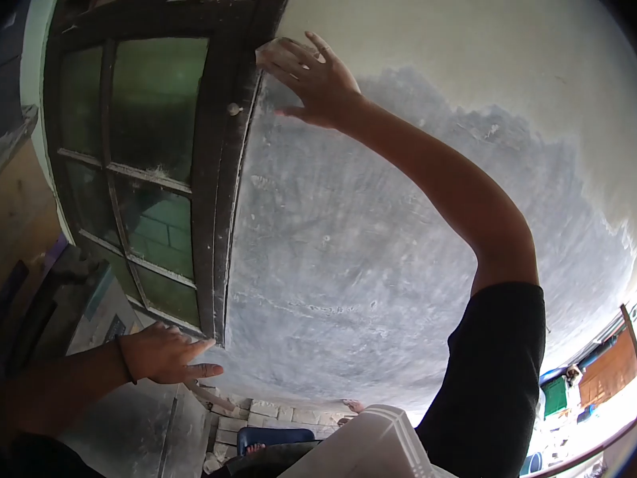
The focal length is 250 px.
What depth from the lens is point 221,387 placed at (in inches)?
59.18

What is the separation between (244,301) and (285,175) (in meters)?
0.433

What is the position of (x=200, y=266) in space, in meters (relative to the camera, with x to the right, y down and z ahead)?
(-0.333, 0.078, 0.630)

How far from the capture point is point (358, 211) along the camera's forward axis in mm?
462

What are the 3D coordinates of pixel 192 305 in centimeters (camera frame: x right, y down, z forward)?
(-45.8, 24.4, 78.6)

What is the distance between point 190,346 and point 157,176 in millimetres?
394

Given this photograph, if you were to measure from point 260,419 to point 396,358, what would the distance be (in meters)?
1.266

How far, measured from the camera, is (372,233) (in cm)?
49.1

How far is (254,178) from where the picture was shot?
445 mm

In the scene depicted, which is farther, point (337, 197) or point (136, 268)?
point (136, 268)

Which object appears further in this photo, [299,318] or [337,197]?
[299,318]

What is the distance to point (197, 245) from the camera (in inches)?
22.90

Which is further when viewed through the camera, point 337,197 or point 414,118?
point 337,197

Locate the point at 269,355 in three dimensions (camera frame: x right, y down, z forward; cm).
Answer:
(-20.8, 49.3, 94.1)

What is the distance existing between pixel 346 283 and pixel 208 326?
2.025ft

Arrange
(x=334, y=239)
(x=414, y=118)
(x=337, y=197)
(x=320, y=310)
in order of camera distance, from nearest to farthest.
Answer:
(x=414, y=118), (x=337, y=197), (x=334, y=239), (x=320, y=310)

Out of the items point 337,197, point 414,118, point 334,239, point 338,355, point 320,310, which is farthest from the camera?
point 338,355

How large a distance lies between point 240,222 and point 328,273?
236 millimetres

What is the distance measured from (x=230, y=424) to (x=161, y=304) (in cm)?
113.8

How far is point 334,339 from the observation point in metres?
0.782

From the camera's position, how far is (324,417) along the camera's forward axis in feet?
5.034

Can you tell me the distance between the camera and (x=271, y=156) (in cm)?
41.3

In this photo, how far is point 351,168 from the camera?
1.340 ft
